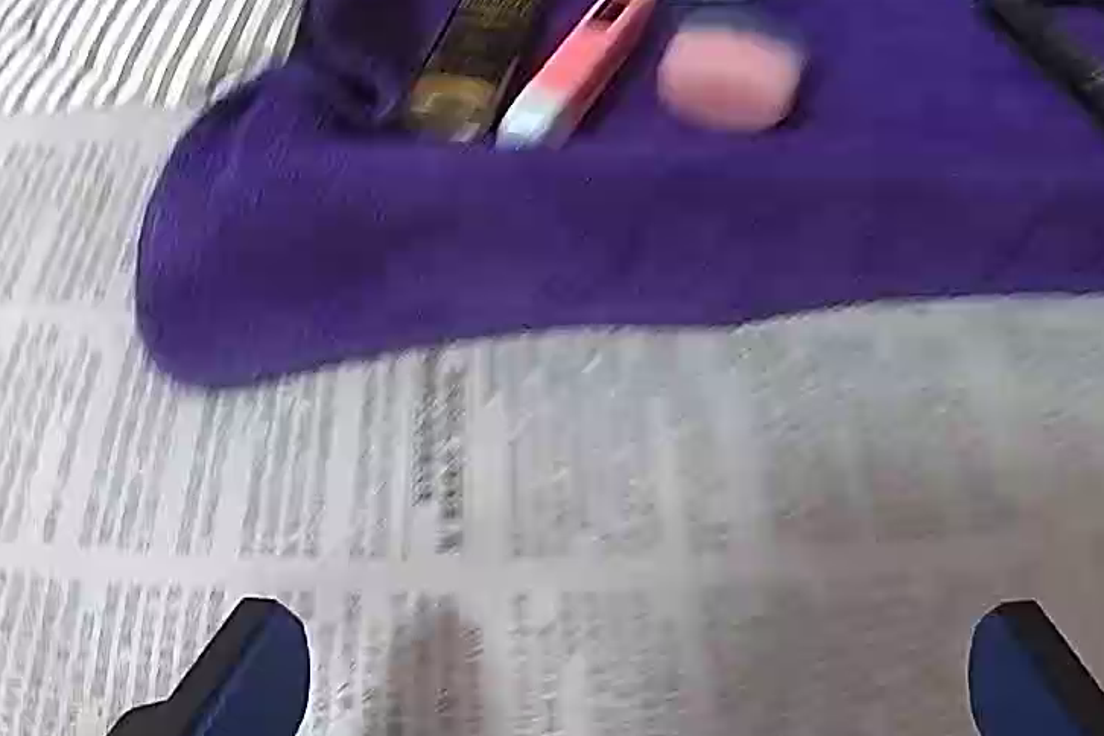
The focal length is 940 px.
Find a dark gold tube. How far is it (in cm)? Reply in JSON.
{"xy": [481, 49], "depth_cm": 22.6}
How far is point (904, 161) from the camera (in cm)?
18.0
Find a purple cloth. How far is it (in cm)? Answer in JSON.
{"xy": [732, 231], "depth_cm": 18.1}
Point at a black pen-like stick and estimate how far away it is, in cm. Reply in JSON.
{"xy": [1089, 72], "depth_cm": 26.2}
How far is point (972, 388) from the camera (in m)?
0.20
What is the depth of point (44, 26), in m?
0.25
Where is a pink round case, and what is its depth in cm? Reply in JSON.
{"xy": [727, 75], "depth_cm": 22.2}
